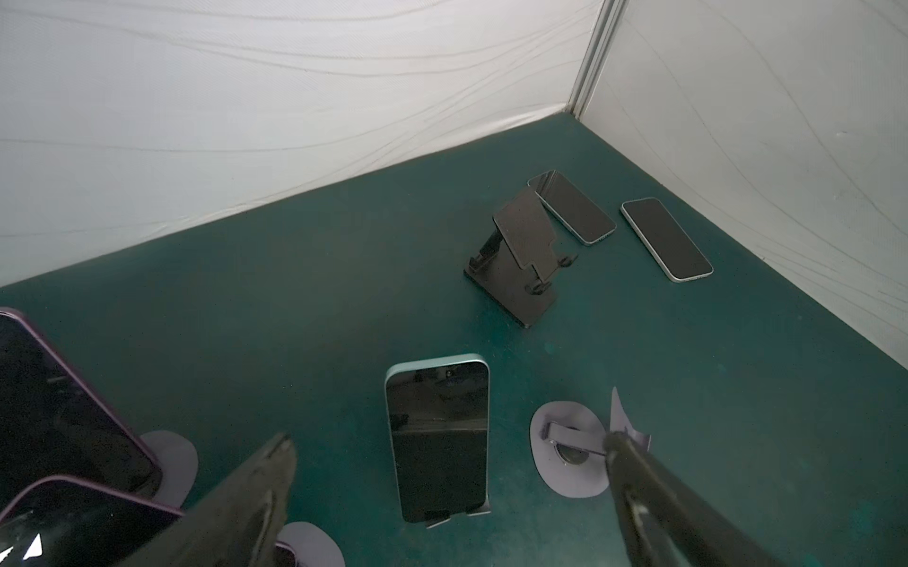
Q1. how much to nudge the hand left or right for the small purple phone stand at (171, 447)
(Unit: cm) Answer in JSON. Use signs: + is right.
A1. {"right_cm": -26.0}

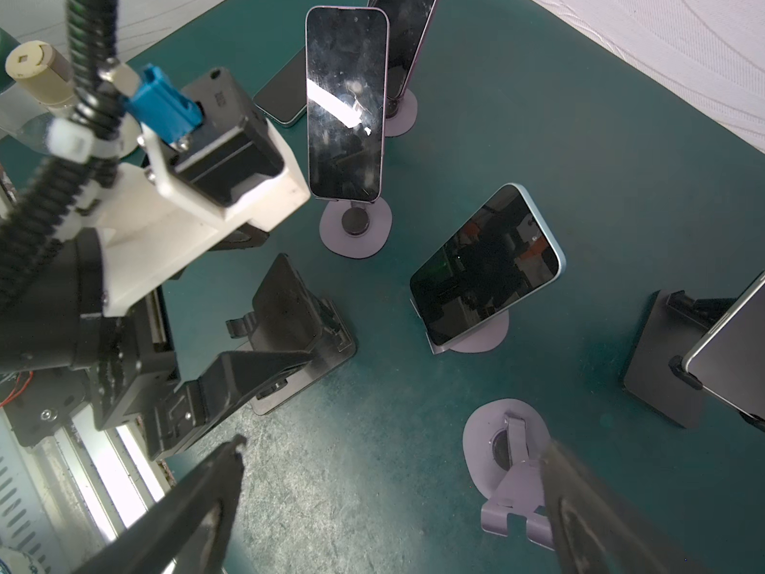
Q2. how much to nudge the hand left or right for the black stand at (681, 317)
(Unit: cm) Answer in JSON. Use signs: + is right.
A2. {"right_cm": 30.1}

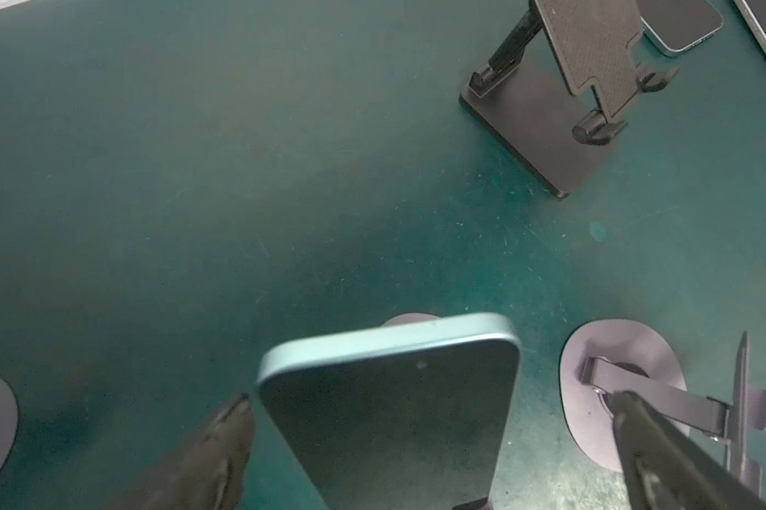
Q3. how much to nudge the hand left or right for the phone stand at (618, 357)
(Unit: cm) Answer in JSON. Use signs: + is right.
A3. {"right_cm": 12.4}

